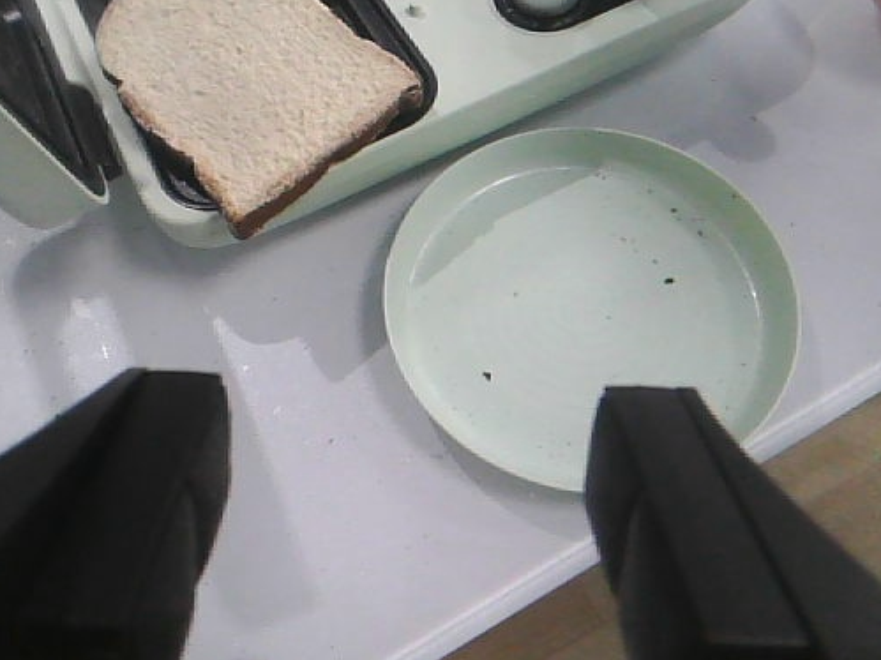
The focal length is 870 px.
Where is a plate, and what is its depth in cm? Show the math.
Location: (574, 262)
Opposite edges: (398, 358), (776, 242)
Span in the image = sqrt((776 - 398)^2 + (358 - 242)^2) = 395 px
Physical span: about 18.6 cm
Distance from the camera = focal length * physical span / span in the image = 870 * 18.6 / 395 = 41.0 cm
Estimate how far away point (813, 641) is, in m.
0.072
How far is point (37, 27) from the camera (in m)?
0.394
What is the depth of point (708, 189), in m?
0.434
